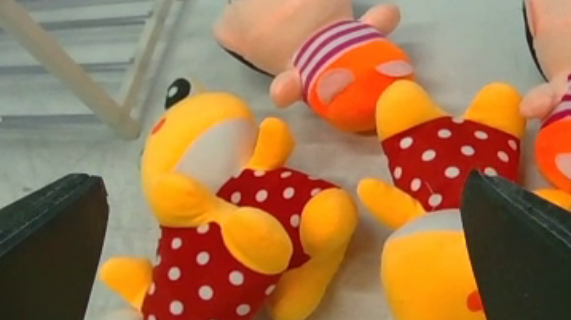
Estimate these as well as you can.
- If y grows downward from the top of the photo, does the red dotted dress @ (434, 156) have a bigger y than the yellow-orange stuffed toy @ (257, 233)?
- No
- If you cut out the yellow-orange stuffed toy @ (257, 233) and the red dotted dress @ (434, 156) and pasted them in a row keeping their left-to-right order, which would be leftmost, the red dotted dress @ (434, 156) or the yellow-orange stuffed toy @ (257, 233)?
- The yellow-orange stuffed toy
- If the gripper were directly over the red dotted dress @ (434, 156) but should be over the yellow-orange stuffed toy @ (257, 233), which way should it shift to correct the error, left or right?
- Left
- If the screen darkens row by row starting at the bottom, which of the red dotted dress @ (434, 156) or the yellow-orange stuffed toy @ (257, 233) goes dark first?
- The yellow-orange stuffed toy
